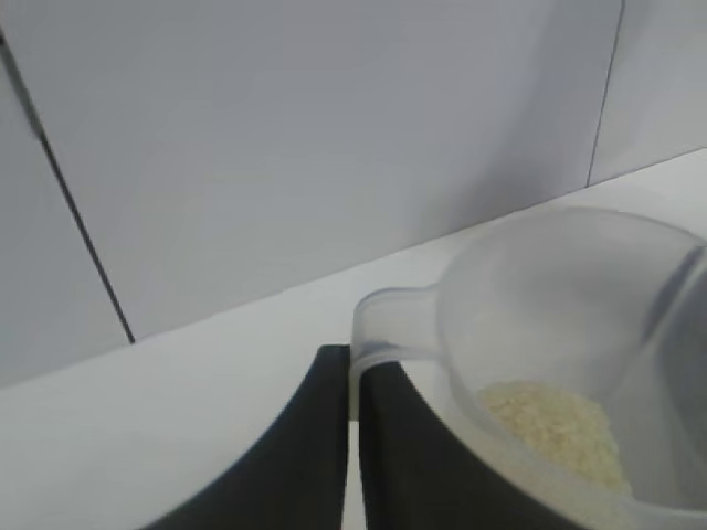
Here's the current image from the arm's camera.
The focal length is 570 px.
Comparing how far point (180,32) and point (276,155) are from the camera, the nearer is point (180,32).
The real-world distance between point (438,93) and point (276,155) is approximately 12 cm.
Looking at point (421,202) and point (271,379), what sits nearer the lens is point (271,379).
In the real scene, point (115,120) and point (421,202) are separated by 23 cm, point to point.
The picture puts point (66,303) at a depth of 37 cm.
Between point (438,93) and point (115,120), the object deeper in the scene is point (438,93).
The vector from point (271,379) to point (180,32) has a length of 21 cm.
